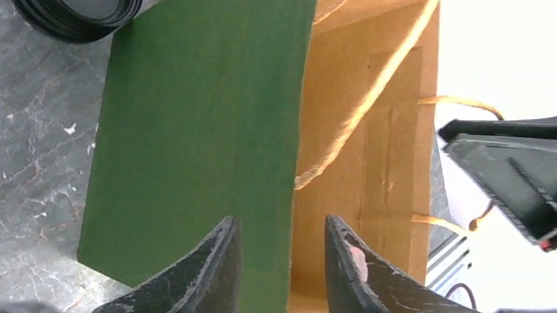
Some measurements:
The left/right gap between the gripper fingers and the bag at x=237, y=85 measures 2.2 cm left.
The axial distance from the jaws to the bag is 9.0 cm.
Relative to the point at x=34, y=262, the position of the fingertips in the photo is higher.
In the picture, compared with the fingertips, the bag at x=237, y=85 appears higher.
